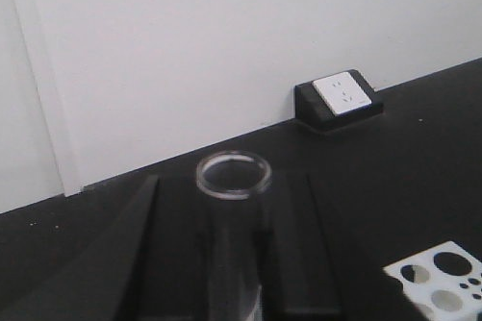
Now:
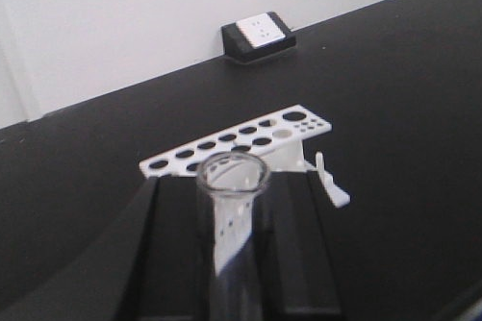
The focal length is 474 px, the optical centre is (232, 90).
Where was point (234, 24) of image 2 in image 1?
[310, 84]
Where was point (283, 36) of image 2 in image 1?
[369, 101]
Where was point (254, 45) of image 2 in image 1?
[335, 112]
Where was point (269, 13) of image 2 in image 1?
[351, 72]
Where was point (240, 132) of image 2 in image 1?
hidden
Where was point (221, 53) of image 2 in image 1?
[292, 116]
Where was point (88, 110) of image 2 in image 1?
[136, 185]
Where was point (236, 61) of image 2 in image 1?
[310, 128]
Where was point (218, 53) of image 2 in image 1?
[289, 116]
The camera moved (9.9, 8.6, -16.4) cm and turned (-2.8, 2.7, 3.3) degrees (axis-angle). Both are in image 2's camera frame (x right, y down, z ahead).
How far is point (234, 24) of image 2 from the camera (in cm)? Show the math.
Same point in image 1: (310, 84)
Lens distortion: small
Corrected for the turn = (310, 84) rotated by (2.8, -2.7, -3.3) degrees = (286, 57)
Shift in x = 286 - 234 = 52 px
Pixels from centre = 286 - 232 = 54 px
Depth = (focal length * move right - pixels from centre * move ahead) / shift = (474 * 9.9 - 54 * (-16.4)) / 52 = (4692.6 - (-885.6)) / 52 = 5578.2 / 52 = 107.3 cm
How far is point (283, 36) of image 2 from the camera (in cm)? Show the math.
Same point in image 1: (369, 101)
Lens distortion: small
Corrected for the turn = (369, 101) rotated by (2.8, -2.7, -3.3) degrees = (345, 71)
Shift in x = 345 - 283 = 62 px
Pixels from centre = 345 - 232 = 113 px
Depth = (focal length * move right - pixels from centre * move ahead) / shift = (474 * 9.9 - 113 * (-16.4)) / 62 = (4692.6 - (-1853.2)) / 62 = 6545.8 / 62 = 105.6 cm
